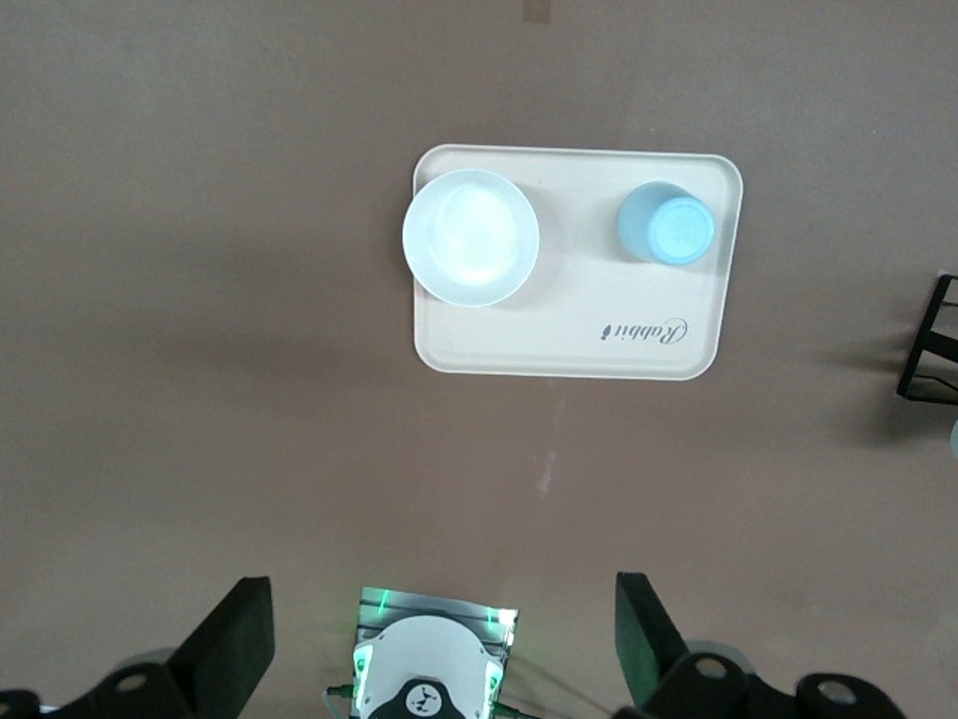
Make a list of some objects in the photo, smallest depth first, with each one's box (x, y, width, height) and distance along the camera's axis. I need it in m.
1. blue cup: [617, 181, 99, 84]; 0.470 m
2. white bowl: [403, 169, 136, 138]; 0.548 m
3. white rectangular tray: [413, 145, 329, 235]; 0.586 m
4. black metal rack: [897, 274, 61, 130]; 0.599 m

